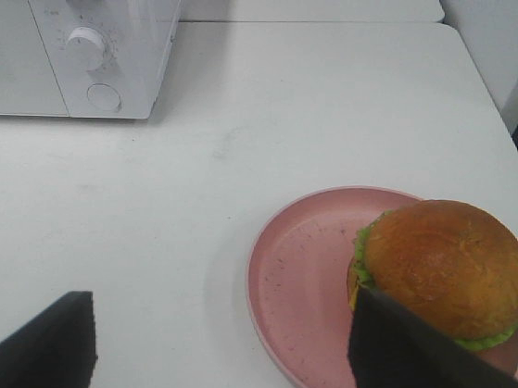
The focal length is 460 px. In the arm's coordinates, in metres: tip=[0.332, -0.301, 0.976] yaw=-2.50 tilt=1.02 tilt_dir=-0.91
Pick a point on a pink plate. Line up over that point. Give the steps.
Pink plate: pixel (300, 314)
Where the gripper would land: below the picture
Gap right in the picture ≈ 0.065 m
Gap up in the picture ≈ 0.112 m
Picture right, in the arm's axes = (cos(yaw), sin(yaw)) = (cos(-2.50), sin(-2.50)) = (-0.801, -0.598)
Picture up, in the arm's axes = (-sin(yaw), cos(yaw)) = (0.598, -0.801)
Move = gap right × picture right + gap up × picture up = 0.065 × (-0.801, -0.598) + 0.112 × (0.598, -0.801) = (0.015, -0.129) m
Target = tip + move = (0.332, -0.301) + (0.015, -0.129) = (0.347, -0.430) m
Distance to move = √(0.015² + (-0.129)²) = 0.130 m
Already lined up (within 0.02 m)? 0.130 ≥ 0.02, so no
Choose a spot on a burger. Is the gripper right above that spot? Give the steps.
Burger: pixel (442, 256)
Where the gripper would land: below the picture
Gap right in the picture ≈ 0.139 m
Gap up in the picture ≈ 0.103 m
Picture right, in the arm's axes = (cos(yaw), sin(yaw)) = (cos(-2.50), sin(-2.50)) = (-0.801, -0.598)
Picture up, in the arm's axes = (-sin(yaw), cos(yaw)) = (0.598, -0.801)
Move = gap right × picture right + gap up × picture up = 0.139 × (-0.801, -0.598) + 0.103 × (0.598, -0.801) = (-0.050, -0.166) m
Target = tip + move = (0.332, -0.301) + (-0.050, -0.166) = (0.282, -0.467) m
Distance to move = √((-0.050)² + (-0.166)²) = 0.173 m
Lined up (within 0.02 m)? 0.173 ≥ 0.02, so no
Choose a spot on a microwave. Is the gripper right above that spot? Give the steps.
Microwave: pixel (20, 57)
Where the gripper would land: below the picture
Gap right in the picture ≈ -0.203 m
Gap up in the picture ≈ 0.361 m
Picture right, in the arm's axes = (cos(yaw), sin(yaw)) = (cos(-2.50), sin(-2.50)) = (-0.801, -0.598)
Picture up, in the arm's axes = (-sin(yaw), cos(yaw)) = (0.598, -0.801)
Move = gap right × picture right + gap up × picture up = -0.203 × (-0.801, -0.598) + 0.361 × (0.598, -0.801) = (0.378, -0.168) m
Target = tip + move = (0.332, -0.301) + (0.378, -0.168) = (0.710, -0.469) m
Distance to move = √(0.378² + (-0.168)²) = 0.414 m
Lined up (within 0.02 m)? 0.414 ≥ 0.02, so no
